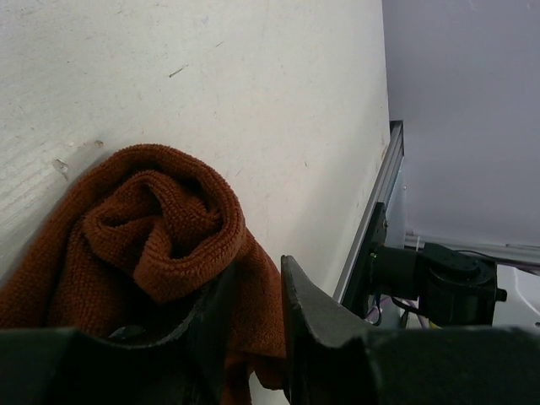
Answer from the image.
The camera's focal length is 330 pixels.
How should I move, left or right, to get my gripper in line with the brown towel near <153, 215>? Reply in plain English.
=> With the gripper as reference, the brown towel near <153, 215> sits to the left.
